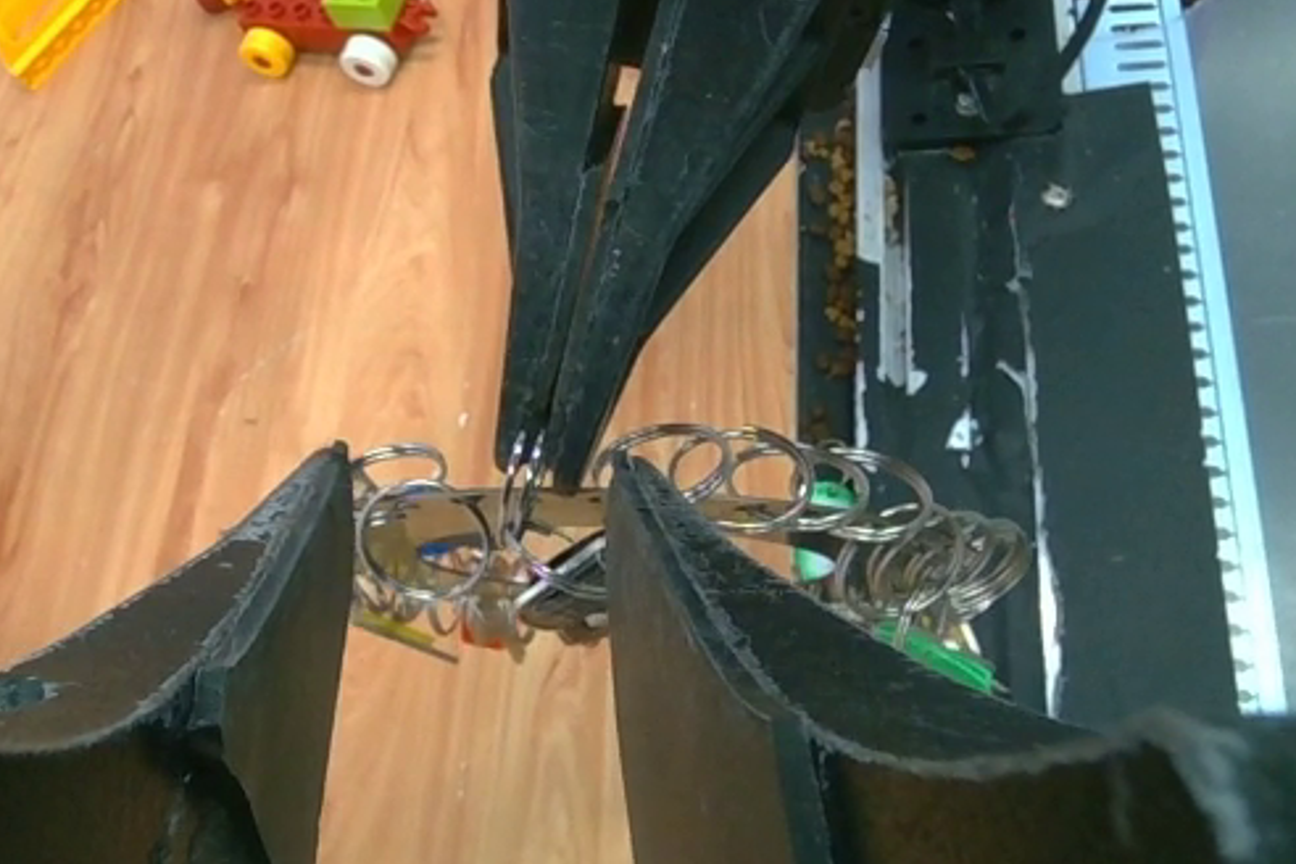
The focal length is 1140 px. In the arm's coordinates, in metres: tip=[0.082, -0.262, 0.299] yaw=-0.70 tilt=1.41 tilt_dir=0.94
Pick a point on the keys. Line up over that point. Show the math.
Keys: pixel (491, 601)
Going straight down, the gripper lands at: (554, 558)
Offset right in the picture ≈ -0.011 m
Offset up in the picture ≈ -0.005 m
Picture right, in the arm's axes = (cos(yaw), sin(yaw)) = (cos(-0.70), sin(-0.70)) = (0.765, -0.644)
Picture up, in the arm's axes = (-sin(yaw), cos(yaw)) = (0.644, 0.765)
Move = offset right × picture right + offset up × picture up = -0.011 × (0.765, -0.644) + (-0.005) × (0.644, 0.765) = (-0.012, 0.003) m
New position = tip + move = (0.082, -0.262) + (-0.012, 0.003) = (0.070, -0.259) m
Length of the move = √((-0.012)² + 0.003²) = 0.012 m
Lined up before moving (within 0.02 m)? 0.012 < 0.02, so yes
